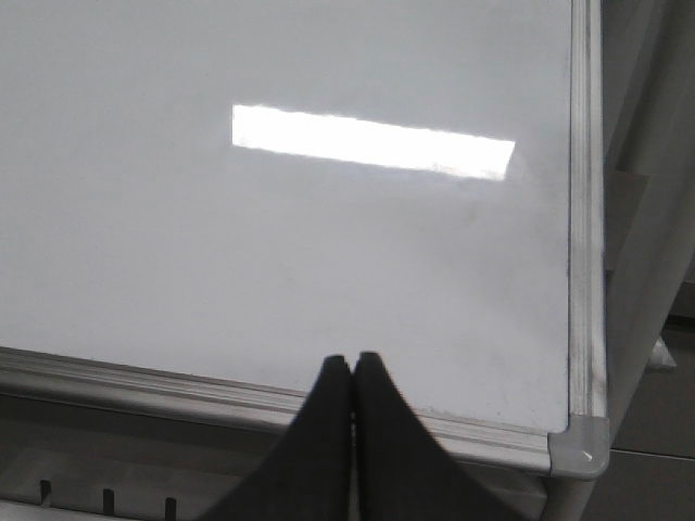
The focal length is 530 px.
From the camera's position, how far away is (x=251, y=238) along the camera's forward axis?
291 millimetres

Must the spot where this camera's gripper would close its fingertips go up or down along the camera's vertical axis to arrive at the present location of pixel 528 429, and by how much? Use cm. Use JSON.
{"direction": "down", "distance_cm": 5.9}

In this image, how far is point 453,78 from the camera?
1.096 ft

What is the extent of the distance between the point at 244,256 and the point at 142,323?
61 mm

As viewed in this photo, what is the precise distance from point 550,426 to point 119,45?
322 millimetres

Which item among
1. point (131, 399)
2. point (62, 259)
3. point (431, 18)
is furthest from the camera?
point (431, 18)

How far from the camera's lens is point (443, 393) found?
0.904 feet

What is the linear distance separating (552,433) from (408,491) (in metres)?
0.233

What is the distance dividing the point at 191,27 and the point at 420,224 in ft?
0.605

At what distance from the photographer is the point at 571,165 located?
0.323m

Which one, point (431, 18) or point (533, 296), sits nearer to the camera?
point (533, 296)

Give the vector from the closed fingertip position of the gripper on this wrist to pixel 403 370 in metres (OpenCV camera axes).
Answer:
(0.026, 0.032, 0.160)

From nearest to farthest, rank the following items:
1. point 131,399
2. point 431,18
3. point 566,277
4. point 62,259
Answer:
point 131,399
point 62,259
point 566,277
point 431,18

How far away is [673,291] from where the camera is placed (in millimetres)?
259

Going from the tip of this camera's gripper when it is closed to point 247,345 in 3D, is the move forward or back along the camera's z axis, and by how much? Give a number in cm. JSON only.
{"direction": "forward", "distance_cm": 15.7}

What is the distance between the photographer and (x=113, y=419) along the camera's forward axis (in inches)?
10.82

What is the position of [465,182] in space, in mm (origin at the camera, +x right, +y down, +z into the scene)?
(67, -39, 314)

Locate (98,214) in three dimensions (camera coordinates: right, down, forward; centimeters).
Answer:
(-13.6, -1.9, 28.7)

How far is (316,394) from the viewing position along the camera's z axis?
0.094 m

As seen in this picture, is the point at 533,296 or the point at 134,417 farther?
the point at 533,296

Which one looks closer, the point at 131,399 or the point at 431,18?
the point at 131,399

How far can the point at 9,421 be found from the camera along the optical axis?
0.283m

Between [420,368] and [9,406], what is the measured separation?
8.29 inches

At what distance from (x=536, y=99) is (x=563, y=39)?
0.167 ft

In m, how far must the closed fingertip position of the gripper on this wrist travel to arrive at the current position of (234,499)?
0.053

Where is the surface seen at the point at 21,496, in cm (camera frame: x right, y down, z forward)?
(-21.7, 16.2, 35.0)

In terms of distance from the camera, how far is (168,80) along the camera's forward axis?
0.315 metres
